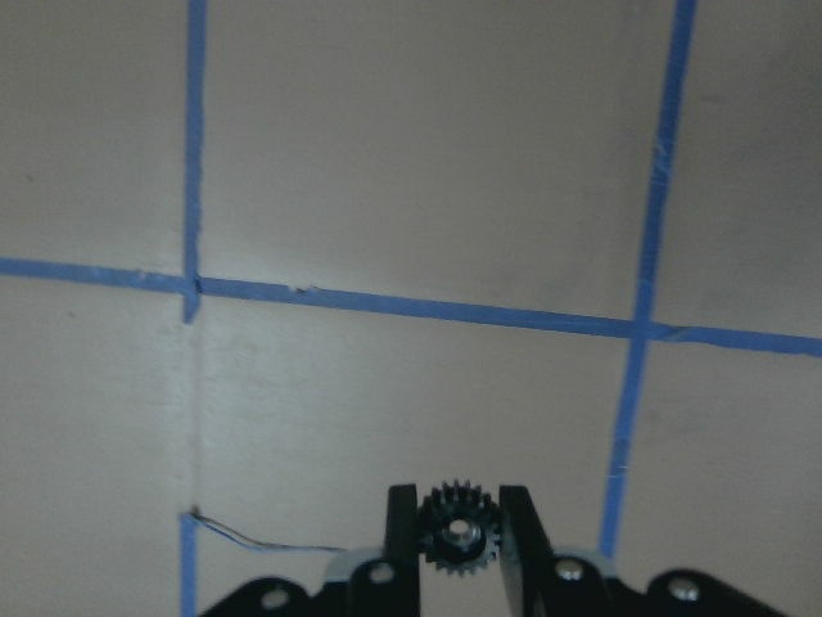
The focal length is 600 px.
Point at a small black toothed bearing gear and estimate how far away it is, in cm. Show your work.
Pixel: (457, 514)
Opposite edges: (459, 482), (459, 572)
Span in the image = 572 - 482 = 90 px
Real span: about 2.2 cm
Depth = focal length * real span / span in the image = 600 * 2.2 / 90 = 14.7 cm
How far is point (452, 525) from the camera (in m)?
0.15
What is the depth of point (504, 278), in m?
0.32
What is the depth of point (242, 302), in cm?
33.6
